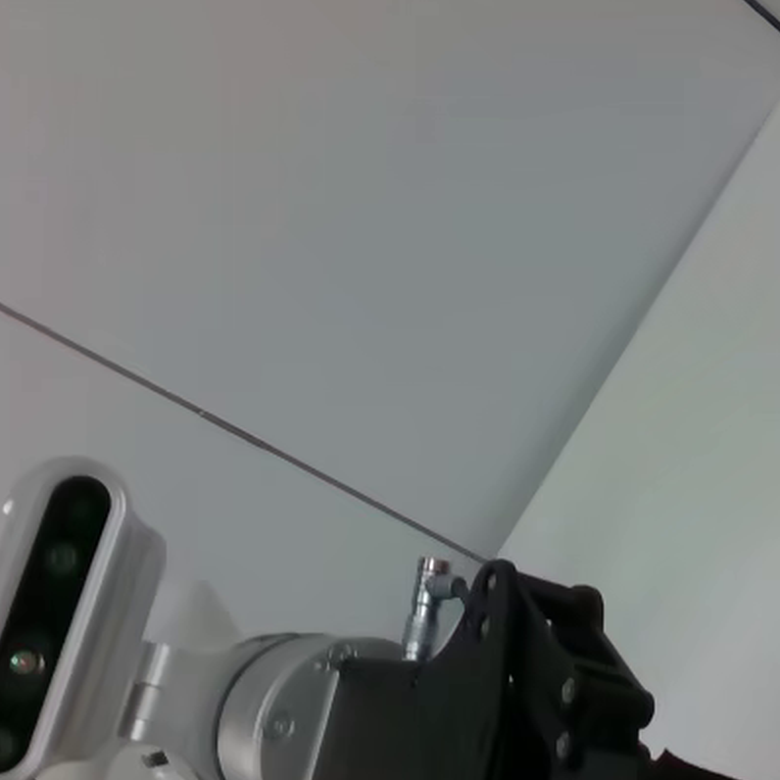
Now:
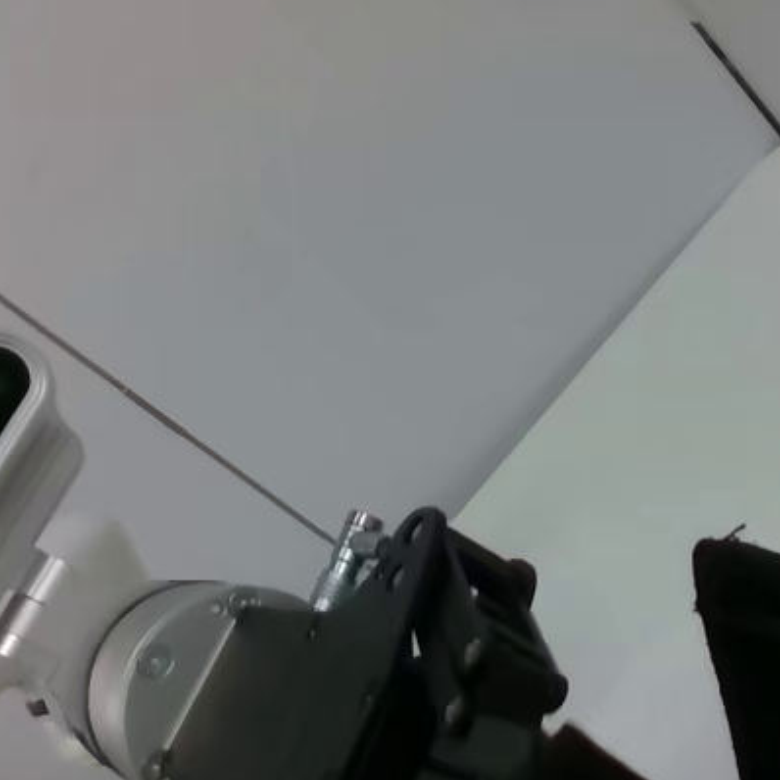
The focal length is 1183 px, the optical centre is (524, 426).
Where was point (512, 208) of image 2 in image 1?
[544, 174]
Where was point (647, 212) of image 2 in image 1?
[681, 156]
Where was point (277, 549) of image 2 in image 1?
[365, 544]
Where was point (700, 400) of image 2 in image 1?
[757, 338]
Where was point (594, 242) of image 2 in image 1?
[632, 194]
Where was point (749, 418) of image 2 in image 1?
out of view
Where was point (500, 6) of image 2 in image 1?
out of view
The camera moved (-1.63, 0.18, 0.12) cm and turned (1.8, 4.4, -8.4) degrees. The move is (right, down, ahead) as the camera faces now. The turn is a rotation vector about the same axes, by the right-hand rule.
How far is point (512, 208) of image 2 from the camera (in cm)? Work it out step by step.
Same point in image 1: (544, 174)
Lens distortion: small
Corrected for the turn = (544, 174) rotated by (-1.8, -4.4, 8.4) degrees = (487, 211)
Parallax in x = 487 − 512 = -25 px
Pixels from centre = 487 − 524 = -37 px
Depth = (focal length × move right − pixels from centre × move ahead) ÷ parallax = (1183 × (-1.63) − (-37) × 0.12) ÷ (-25) = (-1928.29 − (-4.44)) ÷ (-25) = -1923.85 ÷ (-25) = 77.0 cm
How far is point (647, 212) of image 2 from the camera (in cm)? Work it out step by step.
Same point in image 1: (681, 156)
Lens distortion: small
Corrected for the turn = (681, 156) rotated by (-1.8, -4.4, 8.4) degrees = (623, 216)
Parallax in x = 623 − 647 = -24 px
Pixels from centre = 623 − 524 = 99 px
Depth = (focal length × move right − pixels from centre × move ahead) ÷ parallax = (1183 × (-1.63) − 99 × 0.12) ÷ (-24) = (-1928.29 − 11.88) ÷ (-24) = -1940.17 ÷ (-24) = 80.8 cm
